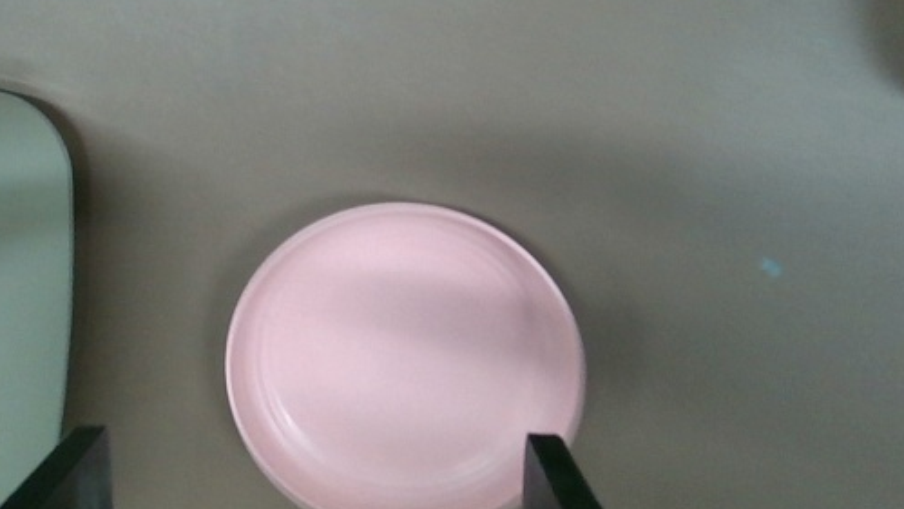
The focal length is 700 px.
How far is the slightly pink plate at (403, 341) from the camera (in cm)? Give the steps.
Physical size ≈ 20.1 cm
Edges: (296, 501), (509, 237)
Size in the image = √((509 − 296)² + (501 − 237)²) = 339 px
Depth = focal length × physical size / size in the image = 700 × 20.1 / 339 = 41.5 cm
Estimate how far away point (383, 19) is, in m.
0.375
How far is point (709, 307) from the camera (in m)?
0.395
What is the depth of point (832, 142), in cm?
37.3
